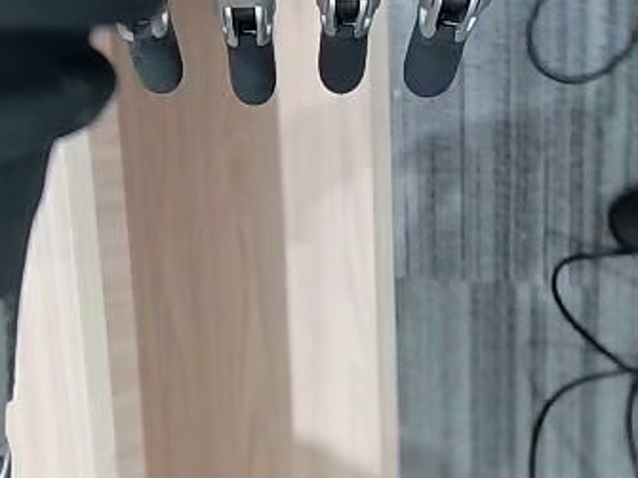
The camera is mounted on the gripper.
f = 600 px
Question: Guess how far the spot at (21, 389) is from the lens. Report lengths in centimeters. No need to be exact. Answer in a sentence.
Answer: The distance from the camera to the spot at (21, 389) is 36 cm.

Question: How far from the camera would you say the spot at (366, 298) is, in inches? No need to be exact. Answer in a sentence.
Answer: From where the picture was taken, the spot at (366, 298) is about 27 in away.

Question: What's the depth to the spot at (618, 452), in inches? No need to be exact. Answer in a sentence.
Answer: The distance between the lens and the spot at (618, 452) is 26 in.

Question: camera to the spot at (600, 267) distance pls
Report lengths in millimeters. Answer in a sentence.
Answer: The spot at (600, 267) appears at a camera distance of 651 mm.

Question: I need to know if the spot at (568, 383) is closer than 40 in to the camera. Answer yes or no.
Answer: Yes

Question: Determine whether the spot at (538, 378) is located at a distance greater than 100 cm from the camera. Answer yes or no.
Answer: No

